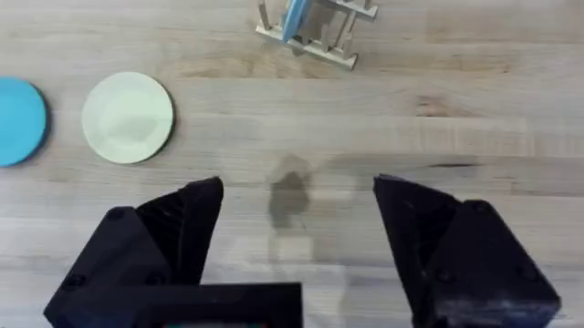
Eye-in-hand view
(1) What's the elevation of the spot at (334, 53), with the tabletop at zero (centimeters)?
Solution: 1.7 centimetres
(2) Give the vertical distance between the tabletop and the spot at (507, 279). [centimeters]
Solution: 31.9 centimetres
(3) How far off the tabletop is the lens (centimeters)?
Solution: 40.6 centimetres
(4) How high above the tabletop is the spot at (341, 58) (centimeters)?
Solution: 1.7 centimetres
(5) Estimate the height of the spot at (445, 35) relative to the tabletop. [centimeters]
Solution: 0.0 centimetres
